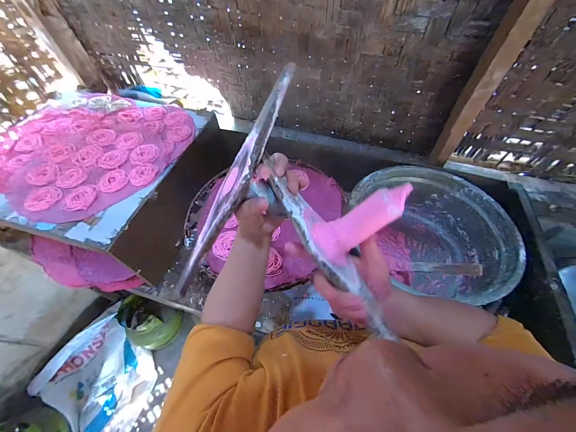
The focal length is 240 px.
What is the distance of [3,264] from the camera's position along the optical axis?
0.932m

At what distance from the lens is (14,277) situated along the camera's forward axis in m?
0.967

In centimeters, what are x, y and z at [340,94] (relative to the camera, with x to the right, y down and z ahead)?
(17.4, -40.4, 80.3)

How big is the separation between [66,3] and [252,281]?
1.271 meters

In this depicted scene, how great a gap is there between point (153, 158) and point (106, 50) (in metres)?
0.759

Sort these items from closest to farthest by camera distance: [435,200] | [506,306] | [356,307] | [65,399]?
[356,307] → [506,306] → [435,200] → [65,399]

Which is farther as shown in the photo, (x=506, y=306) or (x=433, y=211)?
(x=433, y=211)

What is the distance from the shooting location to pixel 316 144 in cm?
95.8

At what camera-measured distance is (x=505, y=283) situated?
0.513 meters

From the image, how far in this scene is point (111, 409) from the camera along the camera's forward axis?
3.627 feet

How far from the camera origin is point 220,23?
29.71 inches

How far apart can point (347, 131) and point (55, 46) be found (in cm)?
119.6

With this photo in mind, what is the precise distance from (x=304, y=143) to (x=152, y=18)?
677mm

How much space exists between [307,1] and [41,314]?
1.578 m

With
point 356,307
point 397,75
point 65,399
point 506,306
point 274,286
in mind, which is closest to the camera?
point 356,307

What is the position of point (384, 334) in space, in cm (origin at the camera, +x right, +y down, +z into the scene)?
(10.1, 12.5, 25.4)

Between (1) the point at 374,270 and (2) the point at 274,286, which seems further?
(2) the point at 274,286

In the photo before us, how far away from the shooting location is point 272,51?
0.759 metres

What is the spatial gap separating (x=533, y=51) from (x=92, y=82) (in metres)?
1.570

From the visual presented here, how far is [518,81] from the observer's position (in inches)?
25.25

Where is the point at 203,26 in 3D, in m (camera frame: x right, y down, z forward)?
(-0.277, -0.616, 0.789)

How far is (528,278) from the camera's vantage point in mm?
530
